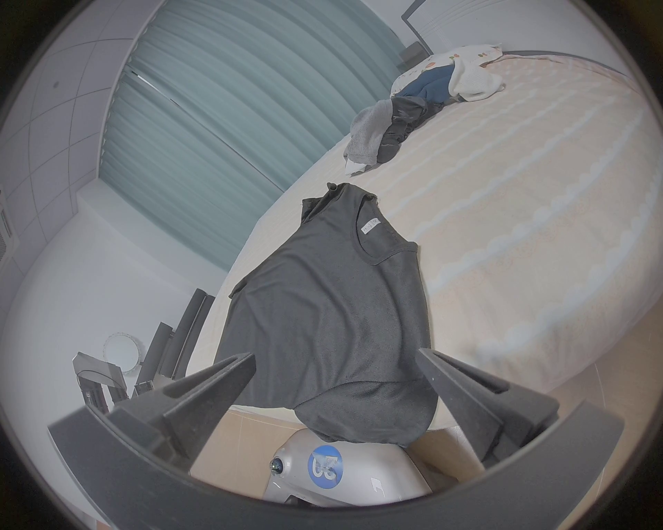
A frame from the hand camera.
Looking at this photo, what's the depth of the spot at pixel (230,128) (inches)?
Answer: 48.7 in
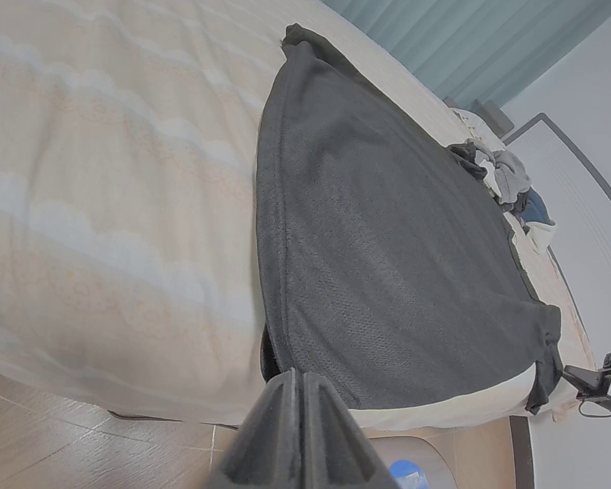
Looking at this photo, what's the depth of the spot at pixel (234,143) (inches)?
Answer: 6.0 in
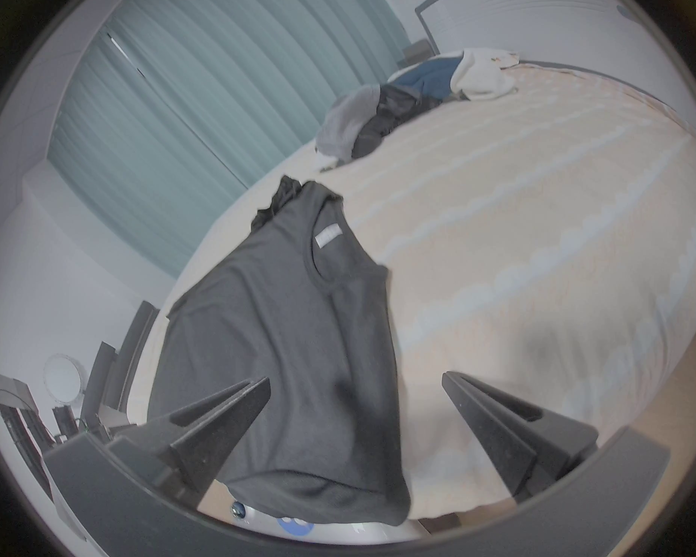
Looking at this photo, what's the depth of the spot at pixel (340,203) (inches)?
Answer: 10.5 in
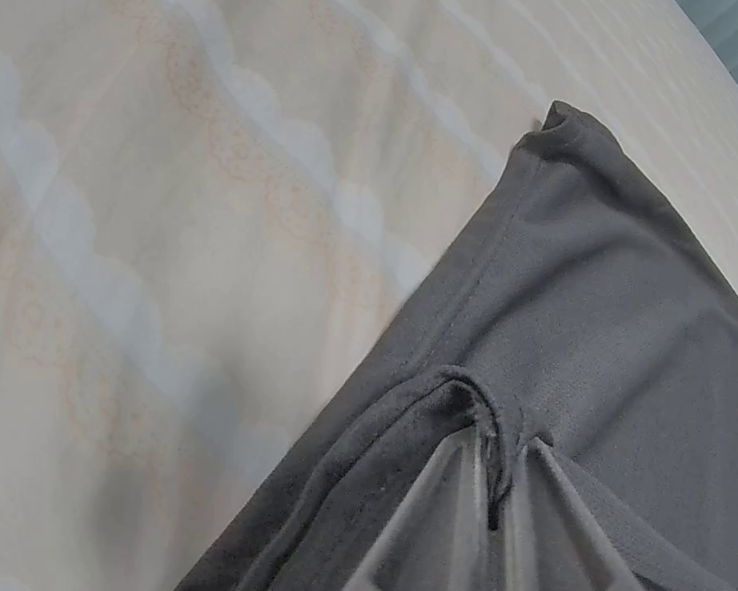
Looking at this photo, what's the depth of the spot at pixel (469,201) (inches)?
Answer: 6.6 in
